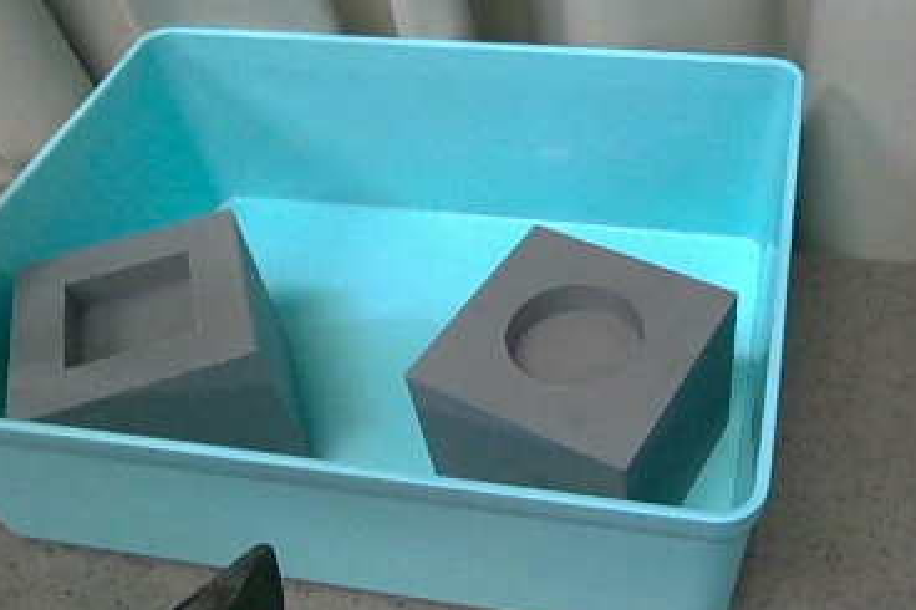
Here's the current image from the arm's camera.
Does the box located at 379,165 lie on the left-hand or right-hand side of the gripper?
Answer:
Aligning the TCP with the box located at 379,165 requires a shift to the left.
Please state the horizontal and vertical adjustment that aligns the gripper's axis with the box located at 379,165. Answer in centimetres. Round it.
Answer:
The alignment correction needed for the box located at 379,165 in the tool frame is 12 cm left and 11 cm down.
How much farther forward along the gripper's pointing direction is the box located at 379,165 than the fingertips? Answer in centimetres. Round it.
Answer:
The approach-axis offset between the TCP and the box located at 379,165 is 42 cm.
